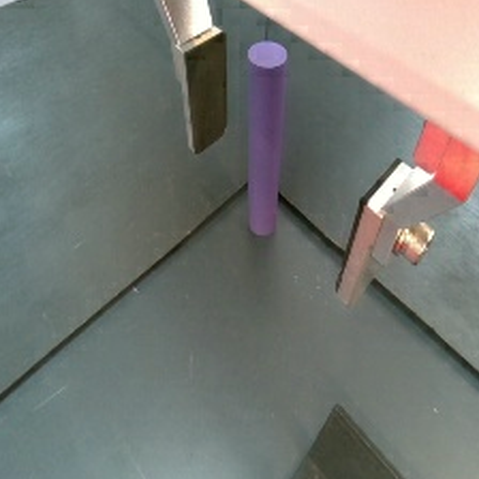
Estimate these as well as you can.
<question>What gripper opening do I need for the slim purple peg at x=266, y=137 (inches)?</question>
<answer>1.1 inches</answer>
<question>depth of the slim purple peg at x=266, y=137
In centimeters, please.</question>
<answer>29.8 centimeters</answer>
